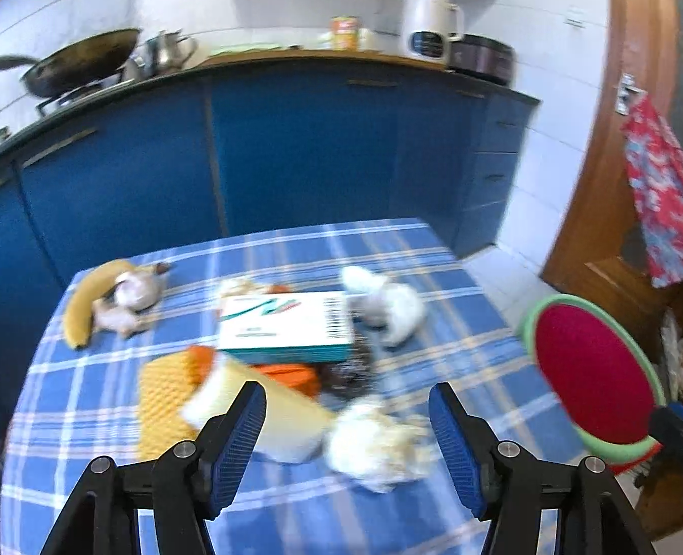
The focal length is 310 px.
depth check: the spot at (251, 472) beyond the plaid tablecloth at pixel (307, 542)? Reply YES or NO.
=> YES.
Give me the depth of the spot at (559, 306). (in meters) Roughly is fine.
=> ~0.36 m.
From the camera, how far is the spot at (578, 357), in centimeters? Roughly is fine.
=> ~38 cm.
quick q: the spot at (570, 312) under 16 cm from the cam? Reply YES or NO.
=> NO.
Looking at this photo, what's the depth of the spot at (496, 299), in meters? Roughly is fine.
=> ~1.15 m.
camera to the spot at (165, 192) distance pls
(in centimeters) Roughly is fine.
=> ~50 cm.
